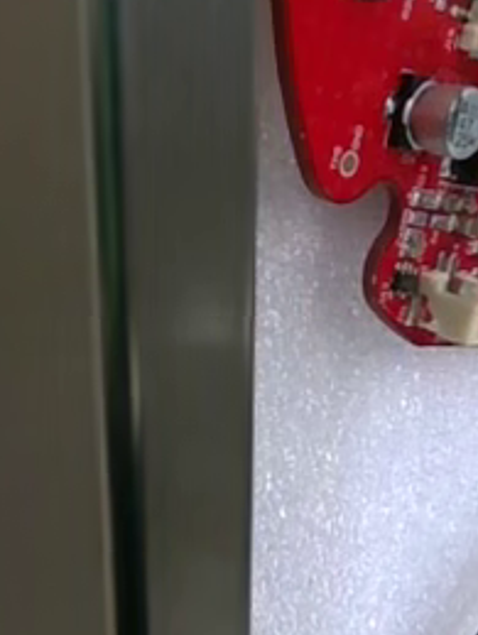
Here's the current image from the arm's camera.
**How far is pixel column 393, row 20 from pixel column 79, row 420 in meters? Digits only.**
0.062

**how far between pixel column 77, row 226 and pixel column 319, row 398
I need it in meters. Digits only.**
0.057

**Verify: pixel column 79, row 420 has smaller depth from the camera than pixel column 319, row 398.**
Yes

**In this photo, does pixel column 77, row 226 lie less than 0.3 m from the point the shot was taken from?**
Yes

